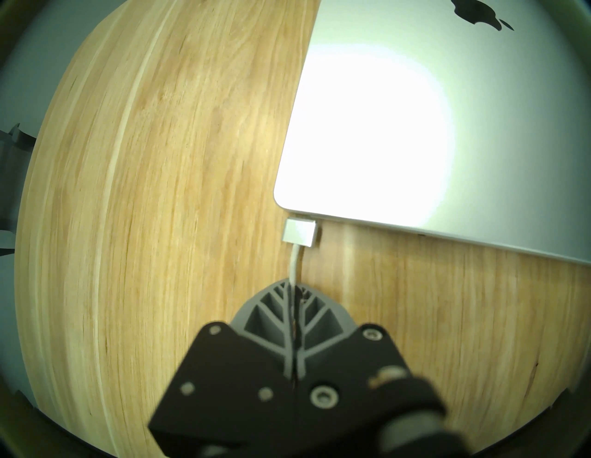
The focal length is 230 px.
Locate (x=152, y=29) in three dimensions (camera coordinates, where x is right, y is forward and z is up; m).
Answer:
(-0.164, 0.210, 0.228)

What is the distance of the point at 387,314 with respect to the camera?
10.6 cm

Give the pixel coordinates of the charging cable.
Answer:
[294, 266]

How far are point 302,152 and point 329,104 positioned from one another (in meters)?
0.030

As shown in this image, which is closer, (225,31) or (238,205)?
(238,205)

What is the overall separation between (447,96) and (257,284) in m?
0.141

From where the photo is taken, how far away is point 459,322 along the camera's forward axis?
9.6 centimetres

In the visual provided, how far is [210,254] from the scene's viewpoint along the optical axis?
0.451 ft

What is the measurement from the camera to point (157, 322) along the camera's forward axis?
14.1cm

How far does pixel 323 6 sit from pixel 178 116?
0.132m

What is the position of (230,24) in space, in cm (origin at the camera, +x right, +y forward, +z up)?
(-5.4, 17.1, 17.5)

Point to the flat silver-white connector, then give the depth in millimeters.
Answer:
[300, 232], 117 millimeters

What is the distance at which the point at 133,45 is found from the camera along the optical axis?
0.215 metres

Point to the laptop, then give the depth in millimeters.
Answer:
[432,111], 100 millimeters

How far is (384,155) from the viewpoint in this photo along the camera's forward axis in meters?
0.103

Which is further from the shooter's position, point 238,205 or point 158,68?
point 158,68

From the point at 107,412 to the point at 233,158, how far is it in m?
0.247

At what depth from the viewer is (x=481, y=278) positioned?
0.318ft

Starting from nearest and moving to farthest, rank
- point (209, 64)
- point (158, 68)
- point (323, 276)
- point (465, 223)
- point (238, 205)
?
point (465, 223)
point (323, 276)
point (238, 205)
point (209, 64)
point (158, 68)

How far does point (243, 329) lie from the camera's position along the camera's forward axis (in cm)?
7.9
